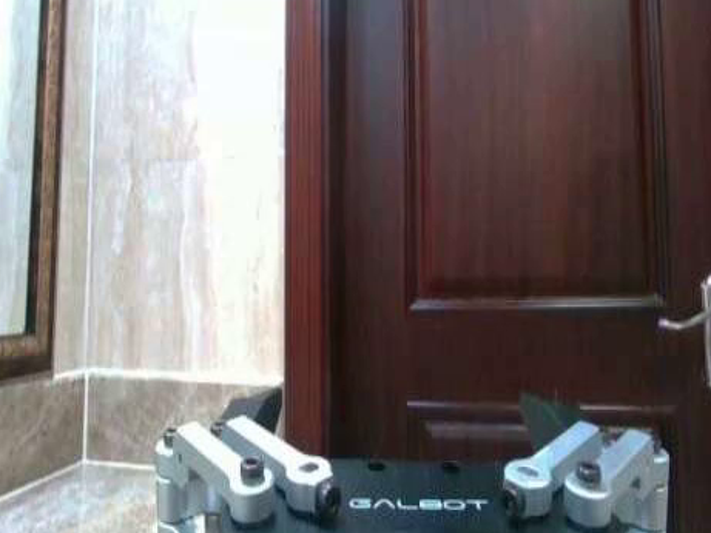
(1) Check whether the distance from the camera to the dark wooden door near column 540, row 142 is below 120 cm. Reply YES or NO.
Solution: YES
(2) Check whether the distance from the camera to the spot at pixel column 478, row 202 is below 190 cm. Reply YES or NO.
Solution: YES
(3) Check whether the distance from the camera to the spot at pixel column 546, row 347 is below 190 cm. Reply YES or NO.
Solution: YES
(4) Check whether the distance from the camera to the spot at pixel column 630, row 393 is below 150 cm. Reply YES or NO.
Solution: YES
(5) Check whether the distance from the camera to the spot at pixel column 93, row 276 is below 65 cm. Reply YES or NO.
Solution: NO
